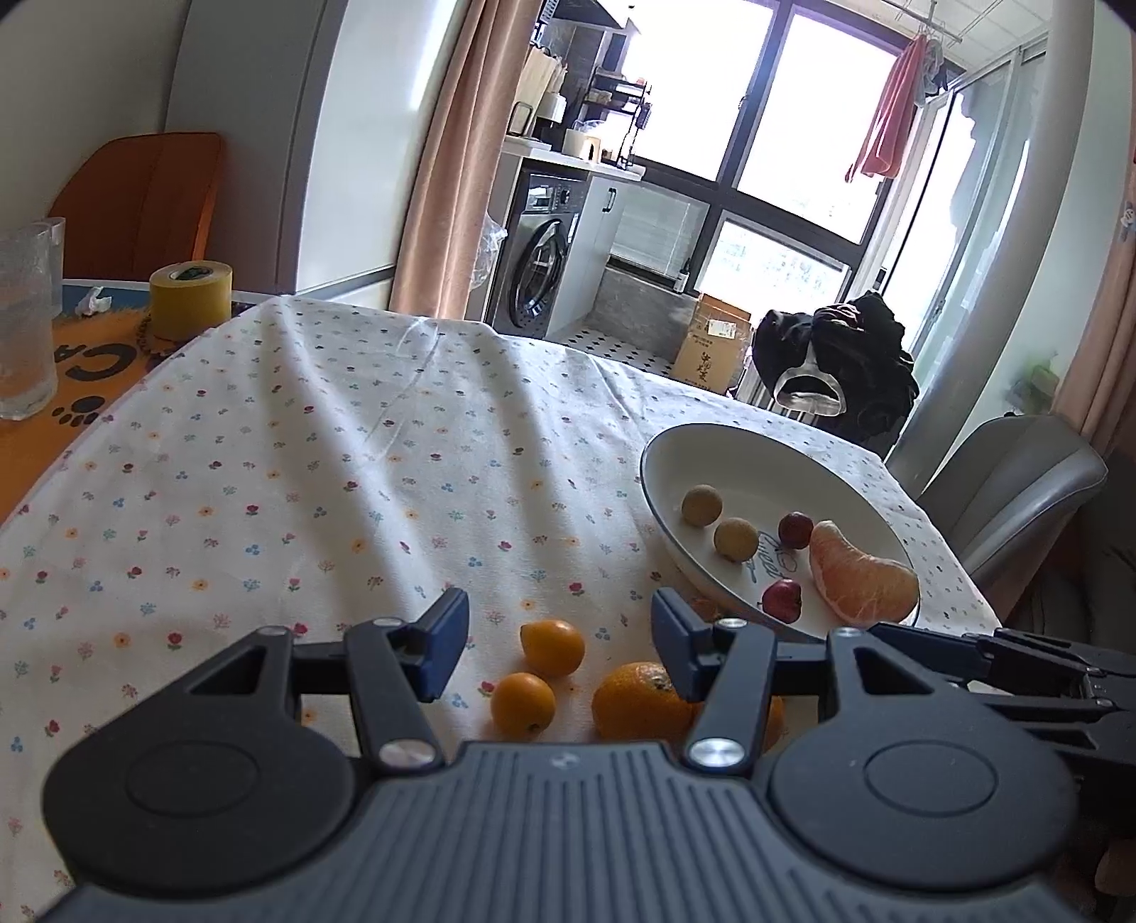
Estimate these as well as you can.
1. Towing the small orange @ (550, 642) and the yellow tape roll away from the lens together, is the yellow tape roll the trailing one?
no
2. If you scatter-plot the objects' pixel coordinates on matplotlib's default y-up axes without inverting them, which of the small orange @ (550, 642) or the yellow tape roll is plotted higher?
the small orange
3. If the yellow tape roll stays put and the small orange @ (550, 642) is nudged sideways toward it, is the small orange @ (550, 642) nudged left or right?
left
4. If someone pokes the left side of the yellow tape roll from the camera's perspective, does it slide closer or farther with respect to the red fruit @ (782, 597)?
closer
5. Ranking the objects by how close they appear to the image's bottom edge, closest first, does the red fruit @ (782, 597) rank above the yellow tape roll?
yes
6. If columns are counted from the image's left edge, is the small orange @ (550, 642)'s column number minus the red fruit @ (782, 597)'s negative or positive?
negative
